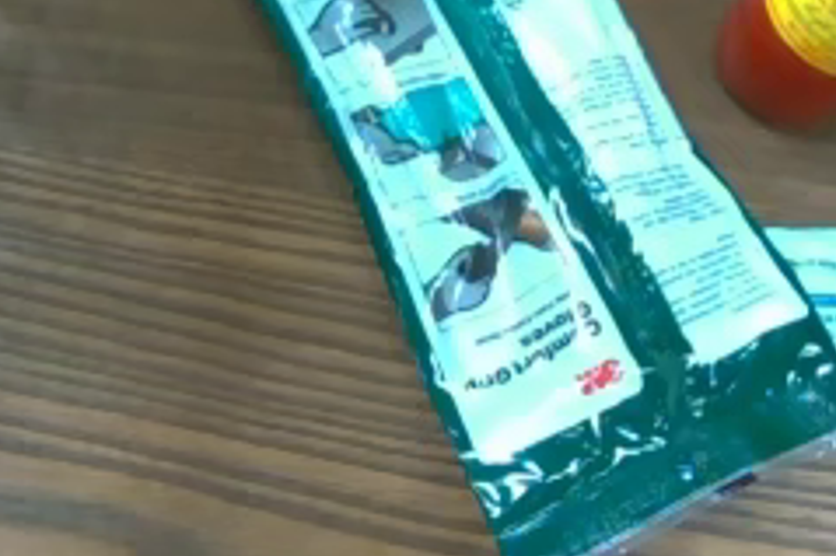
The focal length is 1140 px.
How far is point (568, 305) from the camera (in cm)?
38.5
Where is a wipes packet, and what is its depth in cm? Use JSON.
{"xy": [627, 361], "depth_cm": 37.6}
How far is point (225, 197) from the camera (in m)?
0.406
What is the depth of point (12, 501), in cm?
35.8
